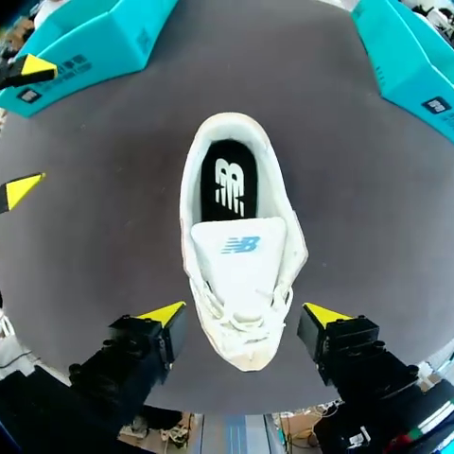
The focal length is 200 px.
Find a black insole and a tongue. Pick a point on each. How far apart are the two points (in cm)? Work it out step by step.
Black insole: pixel (228, 172), depth ≈ 19.7 cm
Tongue: pixel (238, 253), depth ≈ 15.3 cm
Gap in the image plane ≈ 7.8 cm
Depth gap = 19.7 − 15.3 = 4.4 cm
Distance = √(gap in the image plane² + depth gap²) = √(7.8² + 4.4²) = 9.0 cm
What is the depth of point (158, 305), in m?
0.250
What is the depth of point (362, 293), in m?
0.271
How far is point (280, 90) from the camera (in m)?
0.228
